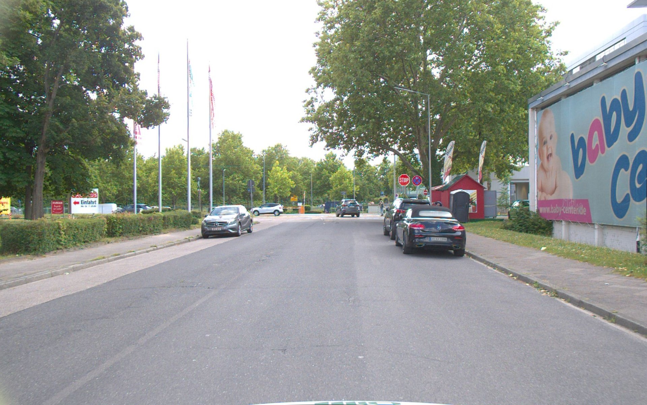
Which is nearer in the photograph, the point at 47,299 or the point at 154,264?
the point at 47,299

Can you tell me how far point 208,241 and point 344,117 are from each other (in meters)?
23.7

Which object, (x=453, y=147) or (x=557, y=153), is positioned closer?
(x=557, y=153)

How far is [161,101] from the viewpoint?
33230 millimetres

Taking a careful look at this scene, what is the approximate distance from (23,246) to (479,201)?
29489 mm

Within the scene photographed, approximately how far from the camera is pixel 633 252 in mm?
15289

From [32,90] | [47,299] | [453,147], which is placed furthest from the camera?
[453,147]

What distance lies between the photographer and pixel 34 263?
14706 millimetres

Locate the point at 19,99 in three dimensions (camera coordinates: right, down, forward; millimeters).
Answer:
(-20226, -6222, 35521)

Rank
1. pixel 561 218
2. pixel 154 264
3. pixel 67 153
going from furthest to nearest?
pixel 67 153, pixel 561 218, pixel 154 264

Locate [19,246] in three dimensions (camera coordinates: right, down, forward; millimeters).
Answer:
(-8968, 1311, 15756)

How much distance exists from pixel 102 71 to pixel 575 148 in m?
29.7

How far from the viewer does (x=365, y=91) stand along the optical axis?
3891cm

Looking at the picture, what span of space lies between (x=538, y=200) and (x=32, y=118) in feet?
106

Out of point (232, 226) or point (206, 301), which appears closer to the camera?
point (206, 301)

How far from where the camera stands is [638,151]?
20762mm

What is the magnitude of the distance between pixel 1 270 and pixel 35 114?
25.2 m

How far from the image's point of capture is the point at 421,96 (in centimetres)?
3846

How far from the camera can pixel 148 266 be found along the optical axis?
1387cm

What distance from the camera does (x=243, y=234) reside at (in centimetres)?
2681

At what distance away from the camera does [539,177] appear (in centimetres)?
3169

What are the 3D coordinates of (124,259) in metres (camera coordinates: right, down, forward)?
(-6.25, 1.75, 16.65)

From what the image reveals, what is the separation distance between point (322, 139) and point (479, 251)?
103 feet
